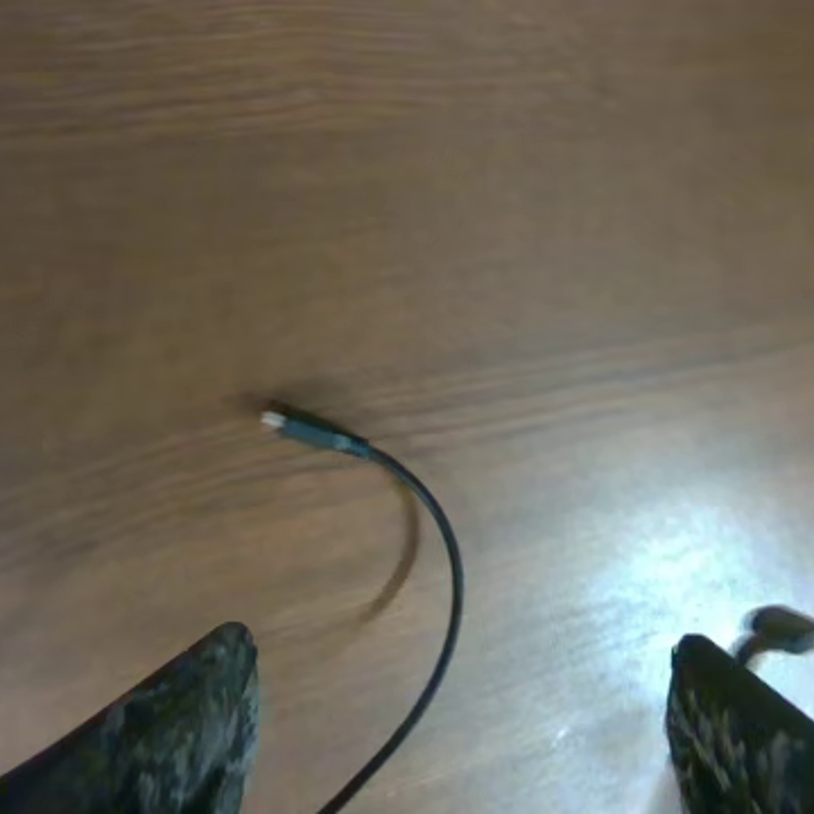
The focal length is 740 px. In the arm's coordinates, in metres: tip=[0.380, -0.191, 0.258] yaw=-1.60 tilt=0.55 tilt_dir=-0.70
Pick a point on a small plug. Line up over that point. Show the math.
Small plug: at (281, 423)
Spot straight below the gripper: (273, 459)
Error right in the picture ≈ 0.003 m
Error up in the picture ≈ 0.017 m
Picture right, in the arm's axes = (cos(yaw), sin(yaw)) = (cos(-1.60), sin(-1.60)) = (-0.029, -1.000)
Picture up, in the arm's axes = (-sin(yaw), cos(yaw)) = (1.000, -0.029)
Move = error right × picture right + error up × picture up = 0.003 × (-0.029, -1.000) + 0.017 × (1.000, -0.029) = (0.017, -0.003) m
Goal = tip + move = (0.380, -0.191) + (0.017, -0.003) = (0.397, -0.194) m
Length of the move = √(0.017² + (-0.003)²) = 0.017 m
Already lined up (within 0.02 m)? 0.017 < 0.02, so yes
